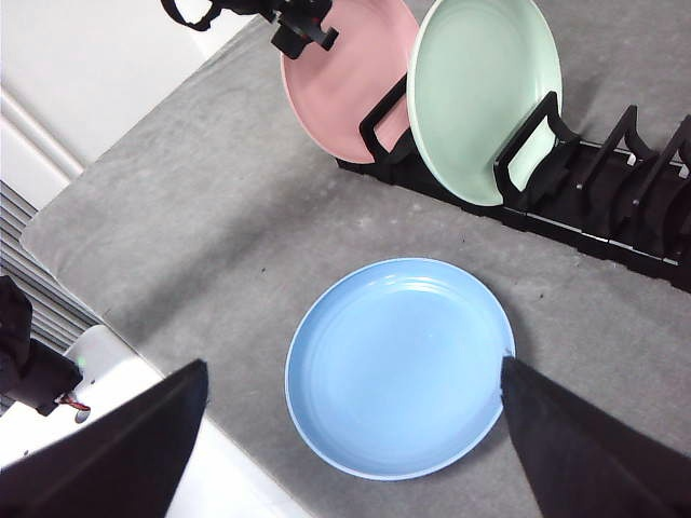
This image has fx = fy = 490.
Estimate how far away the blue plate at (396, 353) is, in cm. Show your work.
Actual size ≈ 19.5 cm
Edge pixels: (372, 478), (423, 259)
Size in pixels = √((423 - 372)² + (478 - 259)²) = 225 px
Depth = focal length · actual size / size in pixels = 490 · 19.5 / 225 = 42.5 cm
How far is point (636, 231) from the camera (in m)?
0.390
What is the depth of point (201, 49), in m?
1.636
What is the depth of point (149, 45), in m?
1.519
